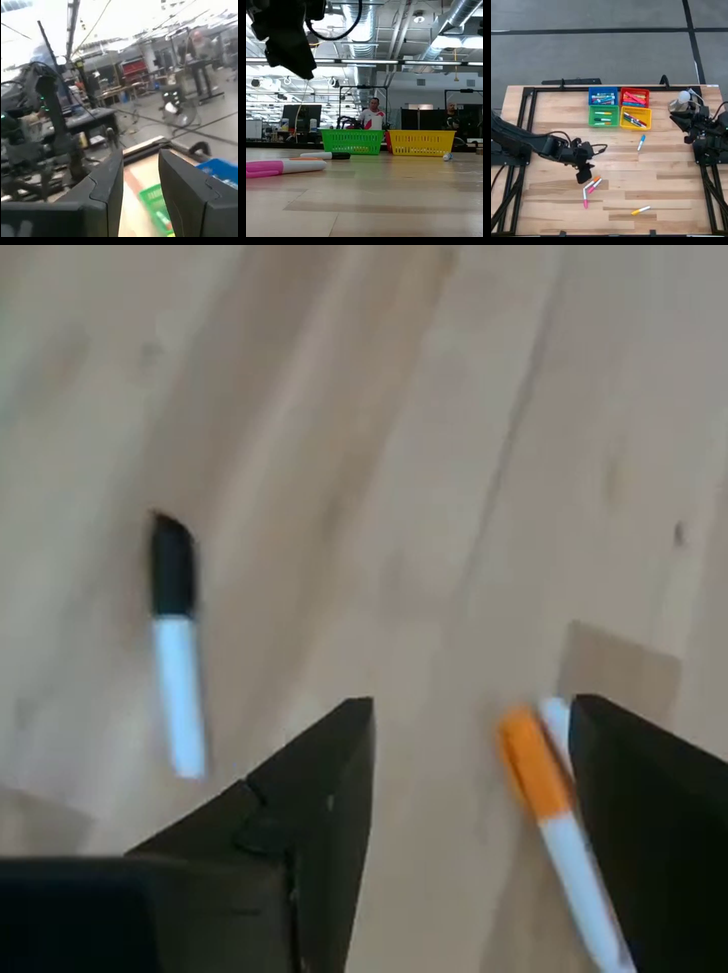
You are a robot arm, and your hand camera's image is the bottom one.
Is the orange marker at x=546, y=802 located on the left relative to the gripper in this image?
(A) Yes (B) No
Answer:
B
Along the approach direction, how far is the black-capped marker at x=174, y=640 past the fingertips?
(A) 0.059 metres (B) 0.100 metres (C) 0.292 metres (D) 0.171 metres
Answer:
B
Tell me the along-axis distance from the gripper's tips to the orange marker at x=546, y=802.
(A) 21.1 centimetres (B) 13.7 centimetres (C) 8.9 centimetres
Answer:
C
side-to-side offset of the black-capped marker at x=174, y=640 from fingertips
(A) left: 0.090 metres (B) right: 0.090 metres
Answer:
A
